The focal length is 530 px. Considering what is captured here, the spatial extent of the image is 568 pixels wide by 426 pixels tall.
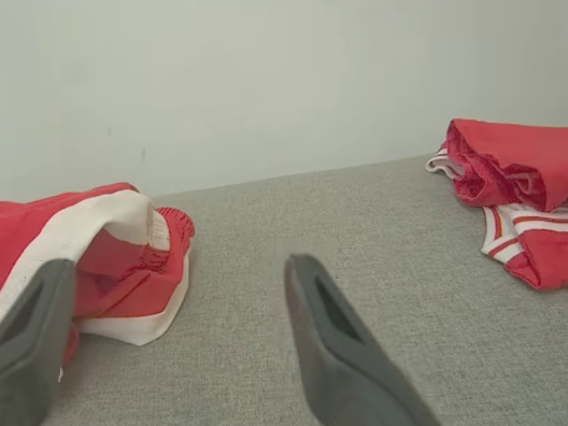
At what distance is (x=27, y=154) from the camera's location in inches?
23.69

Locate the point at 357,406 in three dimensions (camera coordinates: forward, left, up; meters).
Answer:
(0.078, -0.011, -0.028)

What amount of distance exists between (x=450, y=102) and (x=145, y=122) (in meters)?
0.337

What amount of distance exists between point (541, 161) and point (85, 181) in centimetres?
48.5

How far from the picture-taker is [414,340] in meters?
0.255

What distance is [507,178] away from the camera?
34.6 centimetres

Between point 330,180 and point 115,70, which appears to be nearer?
point 330,180

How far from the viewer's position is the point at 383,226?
356 mm

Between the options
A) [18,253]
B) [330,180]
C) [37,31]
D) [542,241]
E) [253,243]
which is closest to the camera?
[18,253]

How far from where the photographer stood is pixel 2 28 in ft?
1.797

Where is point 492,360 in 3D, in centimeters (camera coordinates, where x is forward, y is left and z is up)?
(24.2, -9.0, -6.5)

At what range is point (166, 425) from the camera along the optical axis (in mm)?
218

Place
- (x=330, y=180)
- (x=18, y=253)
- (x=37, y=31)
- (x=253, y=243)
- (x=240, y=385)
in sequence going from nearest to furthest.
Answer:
(x=18, y=253)
(x=240, y=385)
(x=253, y=243)
(x=330, y=180)
(x=37, y=31)

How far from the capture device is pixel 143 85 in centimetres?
58.5

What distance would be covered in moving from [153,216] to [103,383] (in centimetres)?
8.9

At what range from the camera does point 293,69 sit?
59.4 cm

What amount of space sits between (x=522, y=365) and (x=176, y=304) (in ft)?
0.555

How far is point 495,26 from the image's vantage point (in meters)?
0.596

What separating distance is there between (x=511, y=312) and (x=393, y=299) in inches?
2.13

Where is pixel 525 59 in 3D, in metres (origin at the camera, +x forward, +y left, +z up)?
(0.612, -0.250, 0.159)

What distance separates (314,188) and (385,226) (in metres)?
0.092

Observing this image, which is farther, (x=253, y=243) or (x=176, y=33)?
(x=176, y=33)

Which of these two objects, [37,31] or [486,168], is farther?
[37,31]
